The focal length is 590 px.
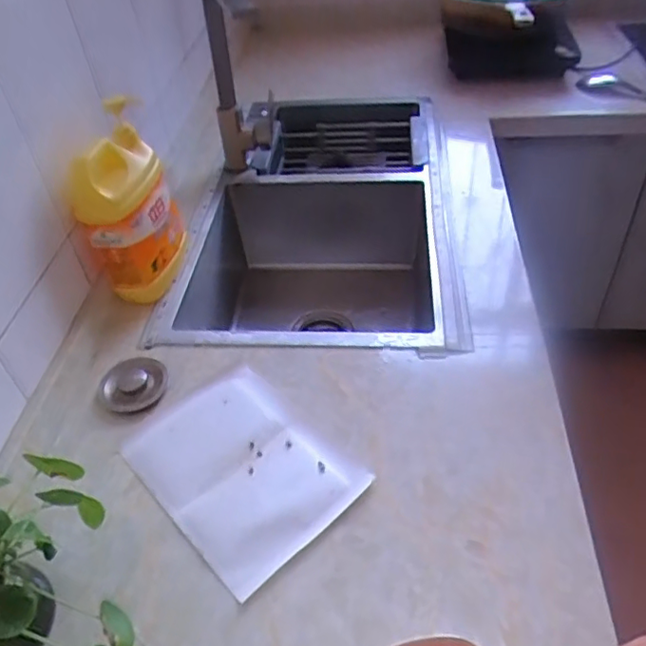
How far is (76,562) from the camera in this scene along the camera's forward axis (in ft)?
1.95

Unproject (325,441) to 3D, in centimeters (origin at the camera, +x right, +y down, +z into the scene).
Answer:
(0.3, 13.4, 66.4)

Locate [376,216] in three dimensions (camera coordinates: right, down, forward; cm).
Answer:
(11.2, -22.3, 122.4)

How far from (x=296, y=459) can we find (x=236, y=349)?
20.3cm

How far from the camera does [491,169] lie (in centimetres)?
137.7

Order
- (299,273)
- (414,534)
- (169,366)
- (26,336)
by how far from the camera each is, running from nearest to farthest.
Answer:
(414,534), (26,336), (169,366), (299,273)

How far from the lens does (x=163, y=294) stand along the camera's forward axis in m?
0.85

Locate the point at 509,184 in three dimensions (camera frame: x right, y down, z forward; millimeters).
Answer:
(451, -334, 1418)

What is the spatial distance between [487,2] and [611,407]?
1.14 meters

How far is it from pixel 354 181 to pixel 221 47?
0.34m

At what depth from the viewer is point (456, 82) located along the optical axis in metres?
1.72

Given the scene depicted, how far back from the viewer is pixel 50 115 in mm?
744

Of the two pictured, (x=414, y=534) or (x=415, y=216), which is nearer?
(x=414, y=534)

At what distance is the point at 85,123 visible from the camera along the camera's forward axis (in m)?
0.77

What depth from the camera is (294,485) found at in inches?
24.72

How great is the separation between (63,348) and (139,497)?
0.777ft

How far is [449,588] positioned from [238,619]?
198 millimetres

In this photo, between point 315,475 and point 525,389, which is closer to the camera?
point 315,475

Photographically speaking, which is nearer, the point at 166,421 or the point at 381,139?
the point at 166,421

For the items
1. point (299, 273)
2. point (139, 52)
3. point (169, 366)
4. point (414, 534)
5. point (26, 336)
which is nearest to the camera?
point (414, 534)

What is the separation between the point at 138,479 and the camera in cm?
64.3

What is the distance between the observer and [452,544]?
1.918ft

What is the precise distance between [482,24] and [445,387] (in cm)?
95.4
